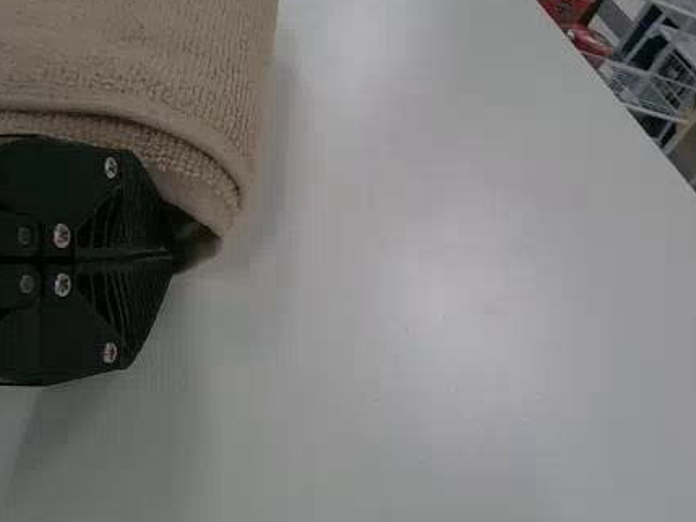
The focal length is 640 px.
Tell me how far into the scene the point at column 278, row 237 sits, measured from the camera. 0.230 meters
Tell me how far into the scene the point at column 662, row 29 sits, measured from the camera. 1.978 meters
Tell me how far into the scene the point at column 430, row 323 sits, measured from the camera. 0.224 meters
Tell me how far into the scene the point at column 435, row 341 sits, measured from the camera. 0.218 meters
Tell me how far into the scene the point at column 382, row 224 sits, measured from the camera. 0.254 meters
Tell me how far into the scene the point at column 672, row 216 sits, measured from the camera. 0.338 meters
